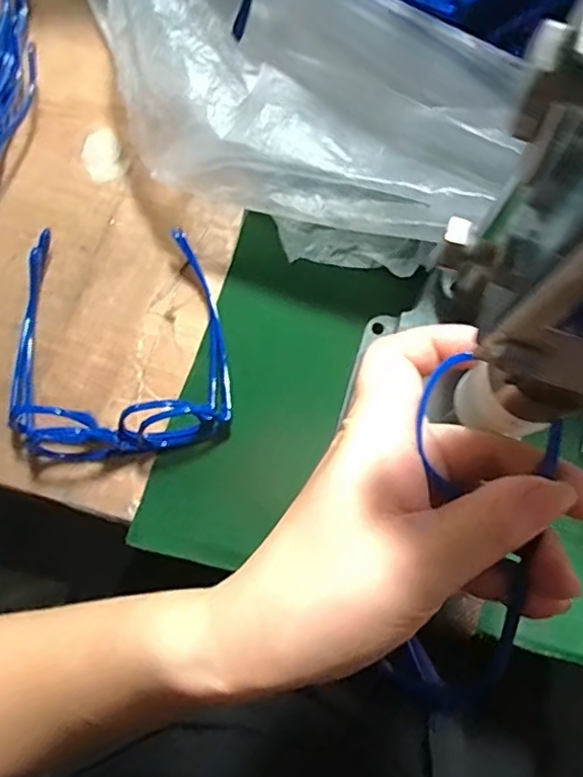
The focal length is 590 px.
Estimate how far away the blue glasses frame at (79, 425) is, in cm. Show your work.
Endpoints: (48, 229), (48, 461)
Actual size ~ 14.8 cm
Size in pixels = 461 - 229 = 232 px
Distance = focal length * actual size / size in pixels = 590 * 14.8 / 232 = 37.6 cm
